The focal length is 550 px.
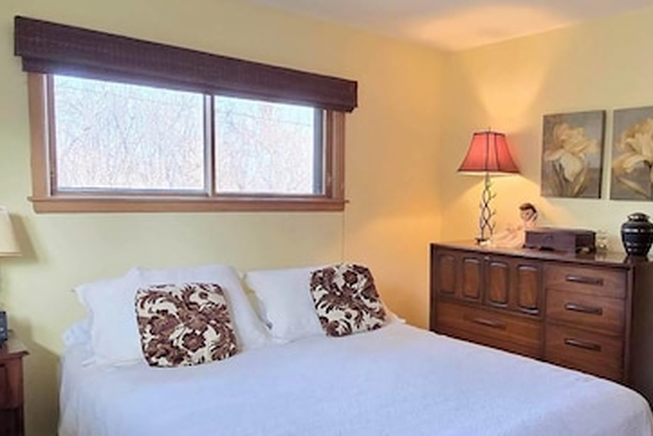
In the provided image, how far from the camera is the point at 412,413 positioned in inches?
70.8

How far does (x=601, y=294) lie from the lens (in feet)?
9.10

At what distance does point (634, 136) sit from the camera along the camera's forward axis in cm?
313

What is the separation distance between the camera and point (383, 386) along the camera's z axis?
2.07 meters

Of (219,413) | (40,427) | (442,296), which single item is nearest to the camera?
(219,413)

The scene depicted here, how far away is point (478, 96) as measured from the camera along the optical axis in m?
3.94

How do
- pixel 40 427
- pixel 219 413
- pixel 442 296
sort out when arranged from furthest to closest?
1. pixel 442 296
2. pixel 40 427
3. pixel 219 413

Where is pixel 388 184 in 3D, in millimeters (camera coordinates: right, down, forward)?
(440, -232, 3878)

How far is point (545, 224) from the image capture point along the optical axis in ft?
11.7

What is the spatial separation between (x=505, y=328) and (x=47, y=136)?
8.77 feet

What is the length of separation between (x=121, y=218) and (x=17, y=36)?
921 millimetres

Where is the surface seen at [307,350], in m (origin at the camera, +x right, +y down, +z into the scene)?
(-0.09, 0.62, 2.53)

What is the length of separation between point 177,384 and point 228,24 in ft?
6.47

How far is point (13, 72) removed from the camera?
2441mm

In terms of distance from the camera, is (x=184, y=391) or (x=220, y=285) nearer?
(x=184, y=391)

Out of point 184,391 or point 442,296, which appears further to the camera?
point 442,296

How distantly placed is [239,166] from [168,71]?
67 cm

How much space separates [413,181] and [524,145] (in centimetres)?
80

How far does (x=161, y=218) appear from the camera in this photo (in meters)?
2.87

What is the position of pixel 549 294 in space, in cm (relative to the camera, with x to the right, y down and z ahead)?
(123, 43, 301)

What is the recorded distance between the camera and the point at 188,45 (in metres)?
2.91

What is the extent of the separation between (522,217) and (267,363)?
2108mm

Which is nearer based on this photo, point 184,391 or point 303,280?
point 184,391
